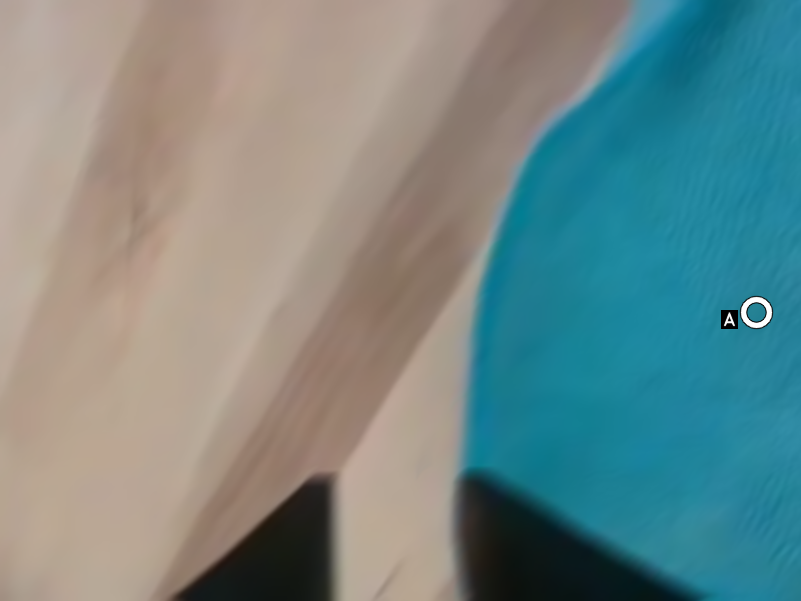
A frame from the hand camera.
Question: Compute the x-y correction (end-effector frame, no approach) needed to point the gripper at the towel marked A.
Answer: Just 85 mm to the right and 17 mm up.

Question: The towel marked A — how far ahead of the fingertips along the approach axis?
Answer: Approximately 55 mm.

